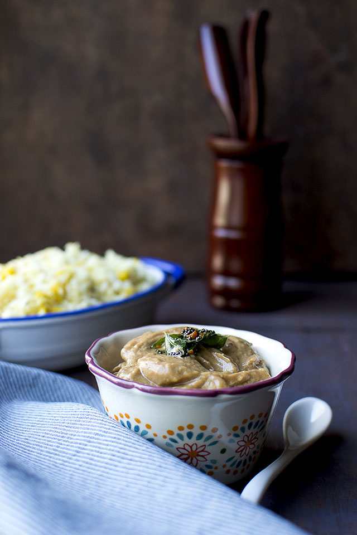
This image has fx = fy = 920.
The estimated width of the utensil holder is 66 millimetres.
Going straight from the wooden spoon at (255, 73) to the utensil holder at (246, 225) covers 140 millimetres.
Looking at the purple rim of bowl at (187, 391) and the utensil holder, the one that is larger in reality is the utensil holder.
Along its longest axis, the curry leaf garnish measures 46 millimetres.
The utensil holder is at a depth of 864 millimetres.
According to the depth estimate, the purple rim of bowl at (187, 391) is 504 millimetres from the camera.
